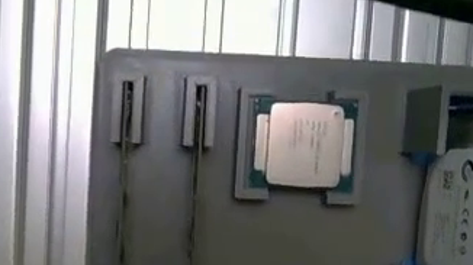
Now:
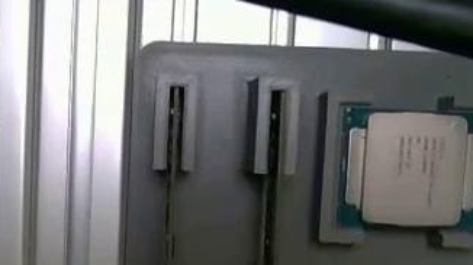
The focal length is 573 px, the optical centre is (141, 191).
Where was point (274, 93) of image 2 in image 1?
[199, 87]
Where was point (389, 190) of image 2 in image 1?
[286, 159]
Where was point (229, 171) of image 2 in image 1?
[169, 144]
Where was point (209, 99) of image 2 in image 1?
[154, 91]
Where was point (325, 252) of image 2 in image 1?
[239, 207]
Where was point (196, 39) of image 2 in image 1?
[147, 47]
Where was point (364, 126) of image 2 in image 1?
[268, 112]
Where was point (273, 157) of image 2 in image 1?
[198, 133]
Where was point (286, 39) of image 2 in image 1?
[214, 47]
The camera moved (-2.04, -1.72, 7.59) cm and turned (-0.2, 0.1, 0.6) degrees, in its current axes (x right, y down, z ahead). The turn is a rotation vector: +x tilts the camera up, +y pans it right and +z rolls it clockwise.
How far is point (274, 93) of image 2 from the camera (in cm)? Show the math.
Match in image 1: (199, 87)
Lens distortion: small
Without the rotation = (199, 87) rotated by (0.2, -0.1, -0.6) degrees = (197, 84)
Disparity in x = 197 − 274 = -77 px
Pixels from centre = 197 − 141 = 56 px
Depth = (focal length × move right − pixels from centre × move ahead) / disparity = (573 × (-2.04) − 56 × 7.59) / (-77) = (-1168.92 − 425.04) / (-77) = -1593.96 / (-77) = 20.7 cm
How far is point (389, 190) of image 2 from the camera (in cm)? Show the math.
Match in image 1: (286, 159)
Lens distortion: small
Without the rotation = (286, 159) rotated by (0.2, -0.1, -0.6) degrees = (285, 155)
Disparity in x = 285 − 389 = -104 px
Pixels from centre = 285 − 141 = 144 px
Depth = (focal length × move right − pixels from centre × move ahead) / disparity = (573 × (-2.04) − 144 × 7.59) / (-104) = (-1168.92 − 1092.96) / (-104) = -2261.88 / (-104) = 21.7 cm
